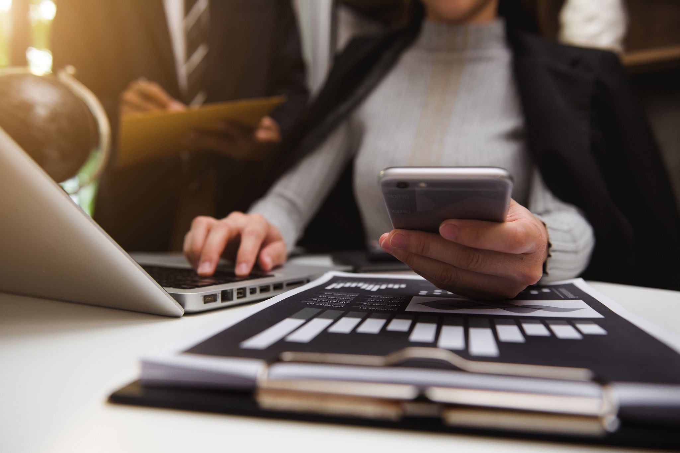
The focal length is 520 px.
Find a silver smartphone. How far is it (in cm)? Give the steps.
Position in the image: (445, 194)
Opposite edges: (383, 197), (511, 191)
Apparent size = sqrt((511 - 383)^2 + (197 - 191)^2) = 128 px
Actual size ≈ 6.9 cm
Distance = focal length * actual size / apparent size = 520 * 6.9 / 128 = 28.0 cm
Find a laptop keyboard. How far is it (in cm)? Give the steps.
Position in the image: (196, 279)
Opposite edges: (143, 268), (271, 276)
Apparent size = sqrt((271 - 143)^2 + (276 - 268)^2) = 128 px
Actual size ≈ 10.2 cm
Distance = focal length * actual size / apparent size = 520 * 10.2 / 128 = 41.4 cm
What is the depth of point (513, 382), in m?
0.215
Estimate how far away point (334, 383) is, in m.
0.224
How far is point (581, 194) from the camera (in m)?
0.556
